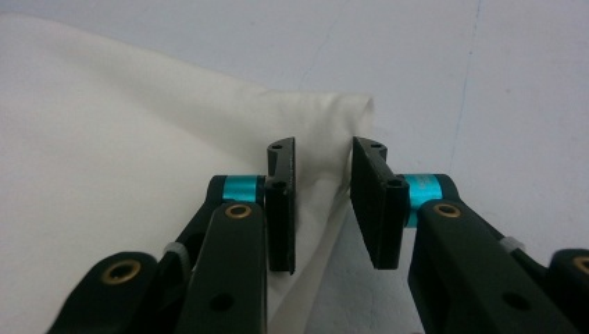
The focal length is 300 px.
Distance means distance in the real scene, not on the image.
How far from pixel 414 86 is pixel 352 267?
90mm

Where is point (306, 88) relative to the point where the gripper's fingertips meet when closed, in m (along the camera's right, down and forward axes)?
(-0.003, -0.043, 0.031)

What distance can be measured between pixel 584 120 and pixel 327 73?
4.41 inches

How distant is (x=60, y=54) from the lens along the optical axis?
15.7cm

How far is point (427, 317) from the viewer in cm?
6.4

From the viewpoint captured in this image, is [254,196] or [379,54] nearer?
[254,196]

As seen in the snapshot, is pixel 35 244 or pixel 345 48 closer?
pixel 35 244

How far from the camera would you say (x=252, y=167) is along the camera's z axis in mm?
110

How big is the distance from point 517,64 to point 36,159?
0.732 feet

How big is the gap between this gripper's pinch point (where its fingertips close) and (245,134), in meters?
0.033

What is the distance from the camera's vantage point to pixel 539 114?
0.130m

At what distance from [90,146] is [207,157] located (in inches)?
2.24

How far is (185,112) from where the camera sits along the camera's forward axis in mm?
124

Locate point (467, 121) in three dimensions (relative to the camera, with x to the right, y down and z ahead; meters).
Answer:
(0.075, -0.019, 0.130)

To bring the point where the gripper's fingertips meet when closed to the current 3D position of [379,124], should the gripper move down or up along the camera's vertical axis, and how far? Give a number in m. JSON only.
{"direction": "up", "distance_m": 0.025}

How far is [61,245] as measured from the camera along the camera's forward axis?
0.347 feet

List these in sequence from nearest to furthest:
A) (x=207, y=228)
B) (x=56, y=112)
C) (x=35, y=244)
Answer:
(x=207, y=228) < (x=35, y=244) < (x=56, y=112)

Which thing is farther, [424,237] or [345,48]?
[345,48]

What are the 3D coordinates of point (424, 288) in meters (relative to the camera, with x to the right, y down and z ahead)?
(0.028, 0.027, 0.066)

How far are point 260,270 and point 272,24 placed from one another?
15.1 cm

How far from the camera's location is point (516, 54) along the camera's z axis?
0.491 ft

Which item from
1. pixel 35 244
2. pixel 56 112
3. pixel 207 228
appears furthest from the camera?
pixel 56 112

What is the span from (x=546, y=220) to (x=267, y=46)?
14.2cm

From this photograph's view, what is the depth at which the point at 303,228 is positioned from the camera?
0.095 metres

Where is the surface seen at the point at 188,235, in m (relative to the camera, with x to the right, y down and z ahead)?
(-0.024, 0.016, 0.068)

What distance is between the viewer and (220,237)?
0.199ft

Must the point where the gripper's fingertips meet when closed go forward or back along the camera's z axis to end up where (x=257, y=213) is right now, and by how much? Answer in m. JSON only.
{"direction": "back", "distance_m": 0.044}
